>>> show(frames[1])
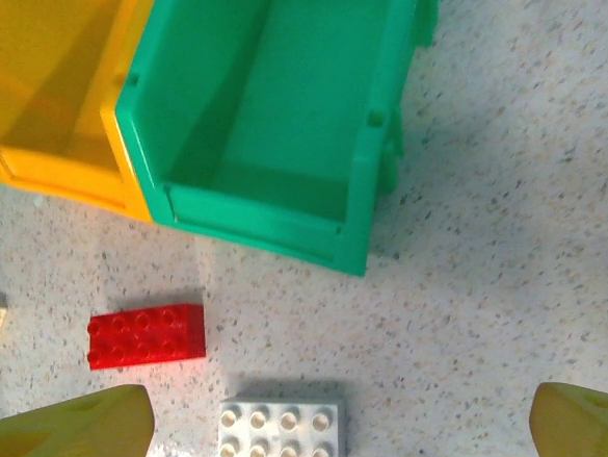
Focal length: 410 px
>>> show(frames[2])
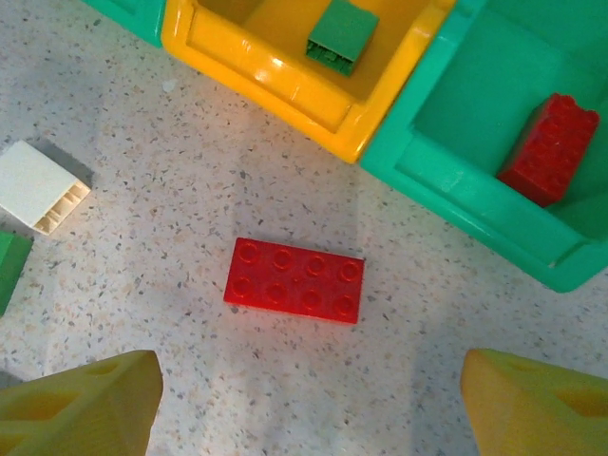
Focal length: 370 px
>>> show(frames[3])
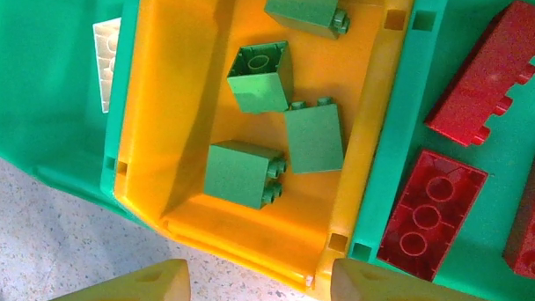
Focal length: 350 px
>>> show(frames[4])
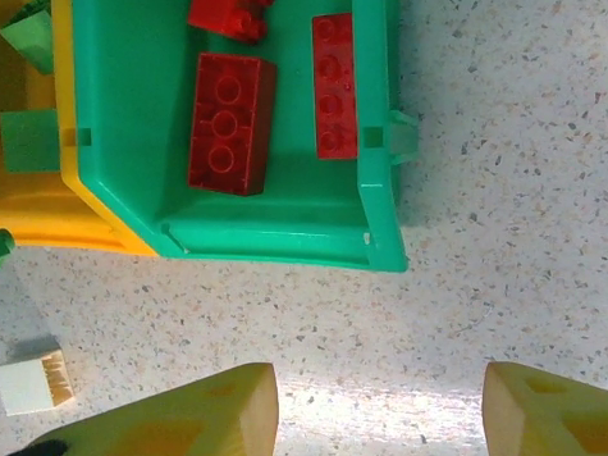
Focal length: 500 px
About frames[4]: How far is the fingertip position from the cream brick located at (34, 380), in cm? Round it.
30 cm

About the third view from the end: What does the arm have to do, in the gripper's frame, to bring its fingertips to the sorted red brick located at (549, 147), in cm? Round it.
Right by 13 cm / up by 2 cm / forward by 14 cm

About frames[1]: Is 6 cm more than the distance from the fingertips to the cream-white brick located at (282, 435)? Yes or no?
No

